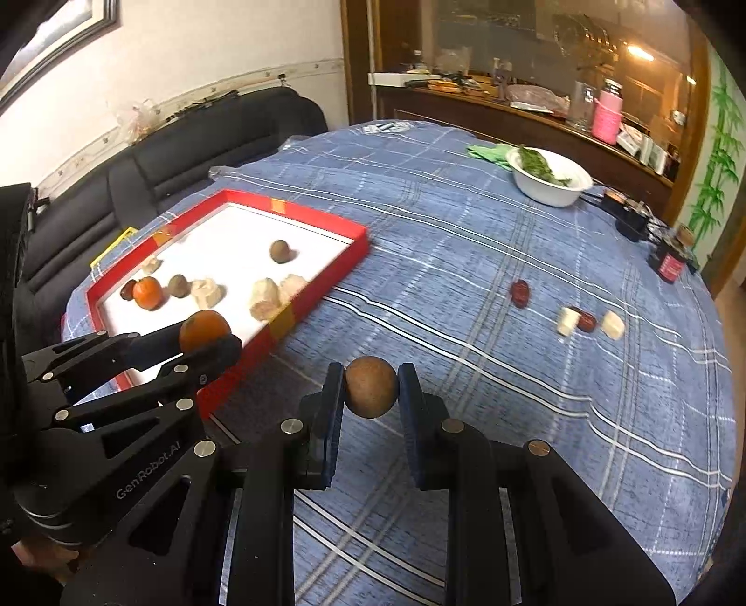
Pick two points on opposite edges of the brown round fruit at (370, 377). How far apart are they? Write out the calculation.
Real span ≈ 2.5 cm
Edges: (370, 356), (372, 418)
Span in pixels = sqrt((372 - 370)^2 + (418 - 356)^2) = 62 px
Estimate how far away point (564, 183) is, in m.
0.356
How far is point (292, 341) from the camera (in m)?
0.215
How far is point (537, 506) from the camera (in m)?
0.043
